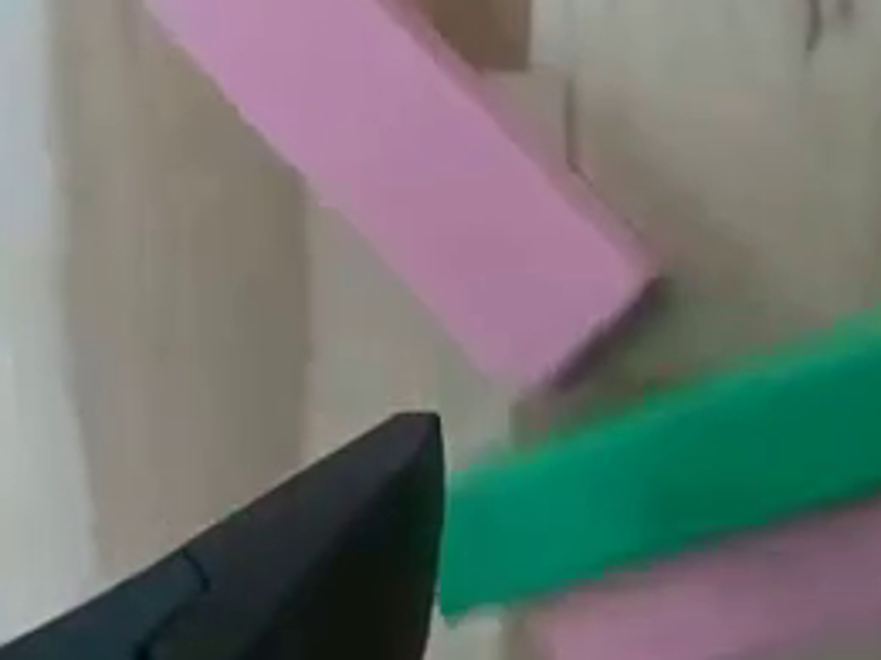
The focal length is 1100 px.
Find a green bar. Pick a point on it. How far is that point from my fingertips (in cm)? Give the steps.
Where the fingertips would meet: at (712, 468), depth ≈ 11.0 cm
Green bar: at (689, 458), depth ≈ 11.6 cm
Ahead = object depth − fingertip depth = 11.6 − 11.0 = 0.6 cm
Right of the fingertips ≈ -0.2 cm
Down from the fingertips ≈ 0.0 cm
Distance = √(ahead² + right² + down²) = √(0.6² + (-0.2)² + 0.0²) = 0.6 cm
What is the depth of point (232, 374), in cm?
15.9
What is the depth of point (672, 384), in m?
0.14
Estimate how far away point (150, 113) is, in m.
0.16
